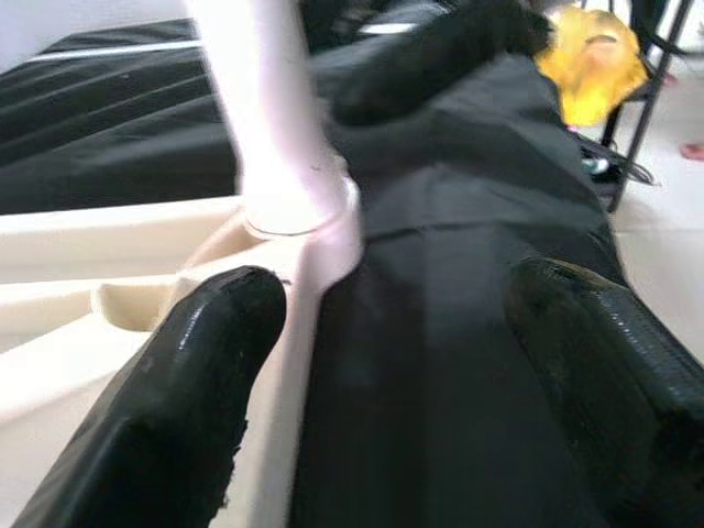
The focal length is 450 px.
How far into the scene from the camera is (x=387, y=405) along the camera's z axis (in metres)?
0.164

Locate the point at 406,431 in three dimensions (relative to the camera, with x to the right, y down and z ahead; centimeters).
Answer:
(1.7, 5.8, 15.5)

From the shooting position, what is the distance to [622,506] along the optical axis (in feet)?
0.209

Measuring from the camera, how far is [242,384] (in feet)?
0.251

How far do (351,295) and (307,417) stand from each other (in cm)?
6.2

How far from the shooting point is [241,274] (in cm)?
9.2

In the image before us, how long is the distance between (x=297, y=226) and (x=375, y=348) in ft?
0.195

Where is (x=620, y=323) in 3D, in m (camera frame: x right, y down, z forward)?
(0.039, 0.009, 0.066)

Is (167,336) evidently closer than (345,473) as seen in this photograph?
Yes

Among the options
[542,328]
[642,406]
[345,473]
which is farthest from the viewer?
[345,473]

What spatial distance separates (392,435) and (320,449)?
0.025m

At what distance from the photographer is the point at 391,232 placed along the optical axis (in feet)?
0.780

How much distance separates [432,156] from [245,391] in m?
0.236

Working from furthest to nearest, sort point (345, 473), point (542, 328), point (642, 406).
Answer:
point (345, 473) > point (542, 328) > point (642, 406)

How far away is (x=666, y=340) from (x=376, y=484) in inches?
4.16

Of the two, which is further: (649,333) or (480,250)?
(480,250)

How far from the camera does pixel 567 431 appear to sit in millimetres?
75

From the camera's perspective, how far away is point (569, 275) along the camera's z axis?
8.2cm

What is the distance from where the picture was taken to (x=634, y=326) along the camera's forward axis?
0.066 metres

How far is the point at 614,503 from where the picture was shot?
65 mm

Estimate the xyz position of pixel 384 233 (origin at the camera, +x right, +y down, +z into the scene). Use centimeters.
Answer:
(1.5, -1.6, 23.8)

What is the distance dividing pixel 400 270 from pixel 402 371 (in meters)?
0.057
